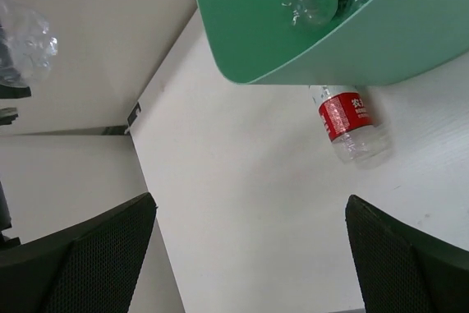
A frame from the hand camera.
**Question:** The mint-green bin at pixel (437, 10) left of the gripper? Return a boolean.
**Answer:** false

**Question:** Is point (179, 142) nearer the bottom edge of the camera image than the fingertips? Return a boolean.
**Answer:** false

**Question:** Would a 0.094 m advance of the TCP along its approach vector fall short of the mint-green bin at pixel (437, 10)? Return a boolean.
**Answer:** true

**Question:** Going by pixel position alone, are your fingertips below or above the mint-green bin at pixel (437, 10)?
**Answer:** below

